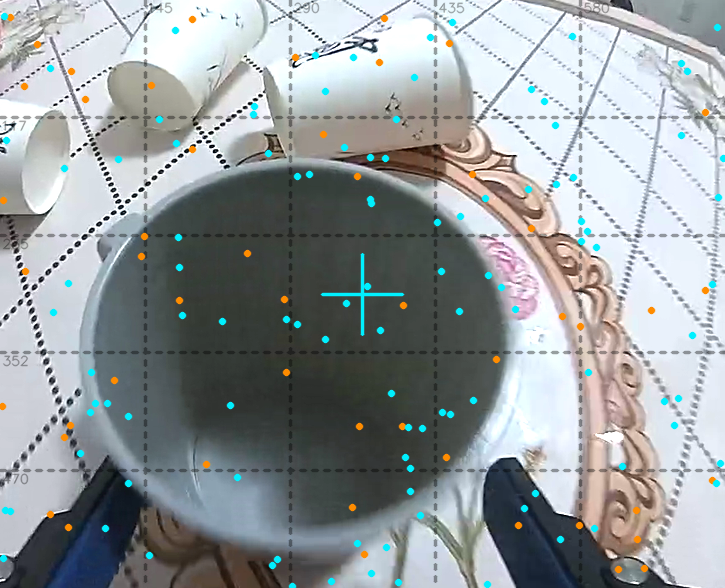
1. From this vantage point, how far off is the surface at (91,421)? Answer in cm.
about 17.0 cm
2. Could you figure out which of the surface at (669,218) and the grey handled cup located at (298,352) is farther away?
the surface at (669,218)
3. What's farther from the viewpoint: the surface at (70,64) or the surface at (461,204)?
the surface at (70,64)
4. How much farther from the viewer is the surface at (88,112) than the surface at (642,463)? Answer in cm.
about 8.2 cm
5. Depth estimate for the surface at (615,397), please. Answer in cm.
about 20.3 cm
